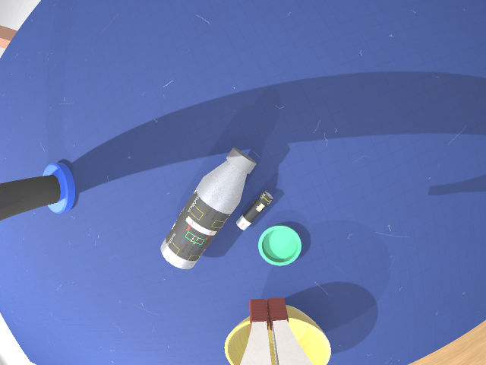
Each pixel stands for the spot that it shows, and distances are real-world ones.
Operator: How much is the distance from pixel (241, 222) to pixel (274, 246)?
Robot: 5.0 cm
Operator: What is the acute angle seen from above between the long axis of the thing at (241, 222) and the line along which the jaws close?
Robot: 47 degrees
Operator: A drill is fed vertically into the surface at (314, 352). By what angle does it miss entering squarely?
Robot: 66 degrees
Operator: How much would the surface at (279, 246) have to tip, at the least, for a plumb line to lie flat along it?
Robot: 90 degrees
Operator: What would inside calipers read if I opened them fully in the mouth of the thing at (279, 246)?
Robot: 4.2 cm
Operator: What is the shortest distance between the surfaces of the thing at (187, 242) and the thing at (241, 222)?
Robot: 1.2 cm
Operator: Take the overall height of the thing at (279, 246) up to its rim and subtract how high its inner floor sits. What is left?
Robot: 0.8 cm
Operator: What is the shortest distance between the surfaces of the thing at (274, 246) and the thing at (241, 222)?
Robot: 1.7 cm
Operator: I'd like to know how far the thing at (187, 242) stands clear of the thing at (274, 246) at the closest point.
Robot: 4.3 cm
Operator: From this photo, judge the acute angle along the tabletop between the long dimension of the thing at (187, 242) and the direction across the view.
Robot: 55 degrees
